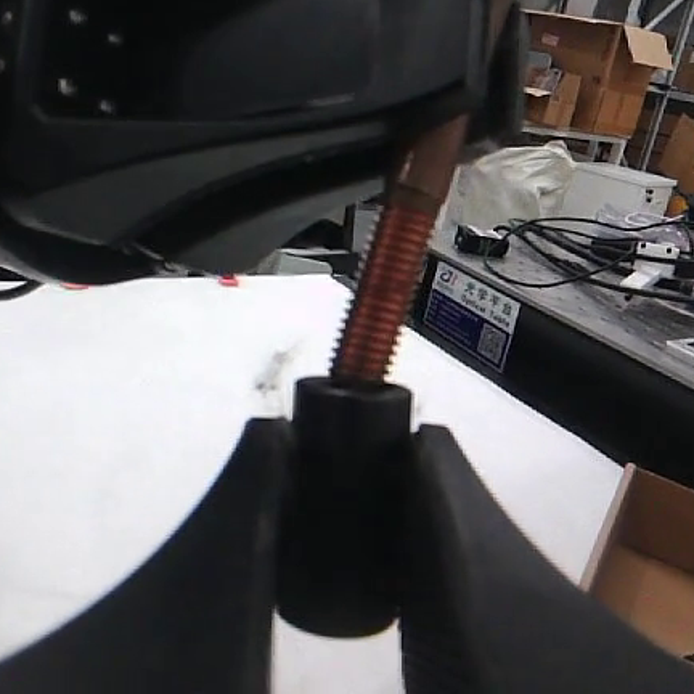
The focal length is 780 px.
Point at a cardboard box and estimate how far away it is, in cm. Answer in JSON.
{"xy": [616, 58], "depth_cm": 333.5}
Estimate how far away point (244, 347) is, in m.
0.627
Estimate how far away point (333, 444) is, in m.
0.104
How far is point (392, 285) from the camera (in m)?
0.112
